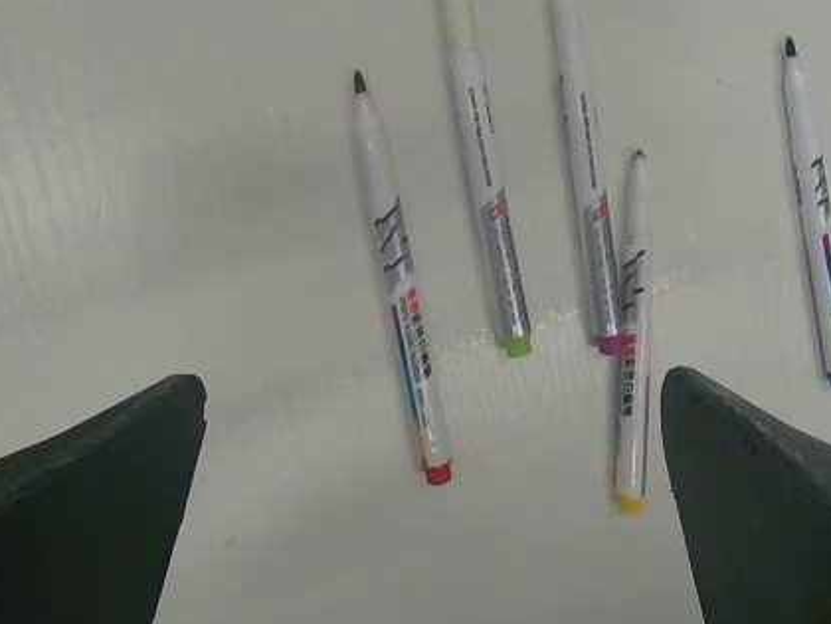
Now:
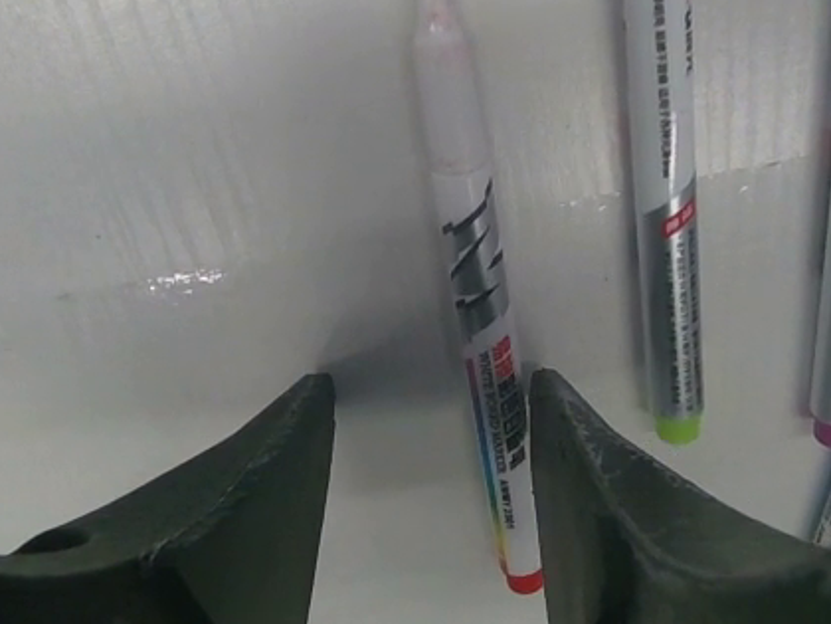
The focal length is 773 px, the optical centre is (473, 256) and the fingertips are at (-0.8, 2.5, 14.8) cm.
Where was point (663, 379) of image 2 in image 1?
[505, 310]
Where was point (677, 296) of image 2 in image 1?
[504, 255]
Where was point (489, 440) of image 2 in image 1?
[408, 359]
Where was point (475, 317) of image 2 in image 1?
[395, 275]
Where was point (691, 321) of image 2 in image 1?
[514, 271]
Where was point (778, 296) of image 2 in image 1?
[560, 260]
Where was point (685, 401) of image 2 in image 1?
[519, 324]
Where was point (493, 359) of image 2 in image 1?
[407, 300]
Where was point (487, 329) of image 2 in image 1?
[402, 282]
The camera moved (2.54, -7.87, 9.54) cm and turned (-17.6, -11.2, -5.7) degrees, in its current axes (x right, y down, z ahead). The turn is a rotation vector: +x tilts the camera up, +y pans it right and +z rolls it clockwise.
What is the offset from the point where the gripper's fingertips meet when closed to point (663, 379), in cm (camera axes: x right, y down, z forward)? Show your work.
Match in image 1: (505, 310)
Lens distortion: small
Without the rotation = (505, 310) rotated by (17.6, 11.2, 5.7) degrees = (670, 78)
Shift in y = 78 - 379 = -301 px
Pixels from centre = 78 - 256 = -178 px
Depth = (focal length * move down - pixels from centre * move ahead) / shift = (773 * (-7.87) - (-178) * 9.54) / (-301) = (-6083.51 - (-1698.12)) / (-301) = -4385.39 / (-301) = 14.6 cm
Right of the camera = (x - centre x) * depth / focal length = (663 - 473) * 14.6 / 773 = 3.6 cm
Down from the camera = (y - centre y) * depth / focal length = (379 - 256) * 14.6 / 773 = 2.3 cm
From the fingertips = (right, down, depth) - fingertips = (3.6, 2.3, 14.6) - (-0.8, 2.5, 14.8) = (4.4, -0.2, -0.2) cm
Between the fingers? maybe
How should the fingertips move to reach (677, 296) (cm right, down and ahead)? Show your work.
Match in image 1: (504, 255)
Lens distortion: small
Without the rotation = (504, 255) rotated by (17.6, 11.2, 5.7) degrees = (677, 17)
Shift in y = 17 - 296 = -279 px
Pixels from centre = 17 - 256 = -239 px
Depth = (focal length * move down - pixels from centre * move ahead) / shift = (773 * (-7.87) - (-239) * 9.54) / (-279) = (-6083.51 - (-2280.06)) / (-279) = -3803.45 / (-279) = 13.6 cm
Right of the camera = (x - centre x) * depth / focal length = (677 - 473) * 13.6 / 773 = 3.6 cm
Down from the camera = (y - centre y) * depth / focal length = (296 - 256) * 13.6 / 773 = 0.7 cm
From the fingertips = (right, down, depth) - fingertips = (3.6, 0.7, 13.6) - (-0.8, 2.5, 14.8) = (4.4, -1.8, -1.2) cm
Between the fingers? no
